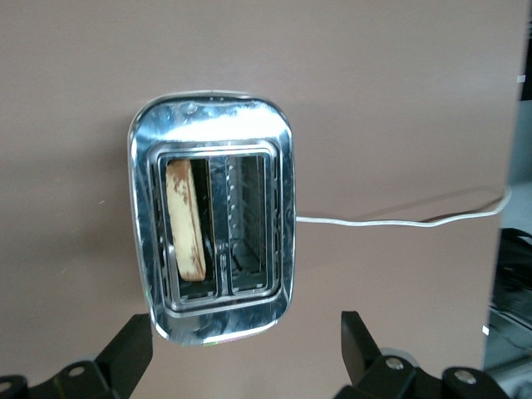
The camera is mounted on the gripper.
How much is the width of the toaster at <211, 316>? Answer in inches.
Around 6.0 in across.

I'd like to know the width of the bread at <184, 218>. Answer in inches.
It's about 1.0 in across.

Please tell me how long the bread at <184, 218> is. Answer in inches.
Maybe 4.6 in.

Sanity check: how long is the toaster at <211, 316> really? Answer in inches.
It's about 9.6 in long.

